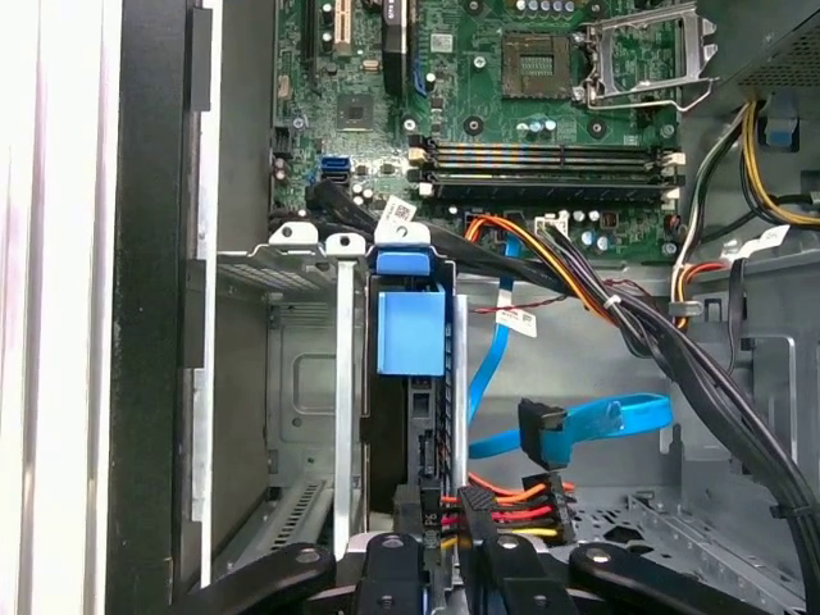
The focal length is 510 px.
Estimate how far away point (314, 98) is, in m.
0.30
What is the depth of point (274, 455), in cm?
30.9
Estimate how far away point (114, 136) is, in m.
0.32
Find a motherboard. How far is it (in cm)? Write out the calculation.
Position in the image: (445, 105)
Endpoints: (272, 131), (677, 131)
Size in the image = 677 - 272 = 405 px
True size ≈ 24.2 cm
Distance = focal length * true size / size in the image = 510 * 24.2 / 405 = 30.5 cm
